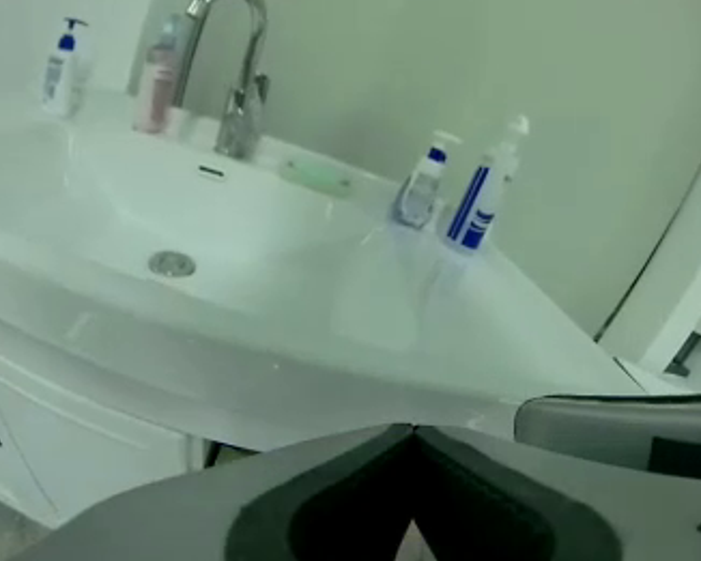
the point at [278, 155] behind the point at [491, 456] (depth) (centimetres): 46.8
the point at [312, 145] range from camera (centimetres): 75.0
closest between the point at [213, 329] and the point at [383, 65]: point at [213, 329]
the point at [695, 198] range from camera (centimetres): 72.3
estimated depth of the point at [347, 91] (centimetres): 69.0
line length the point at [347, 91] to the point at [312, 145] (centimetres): 15.0
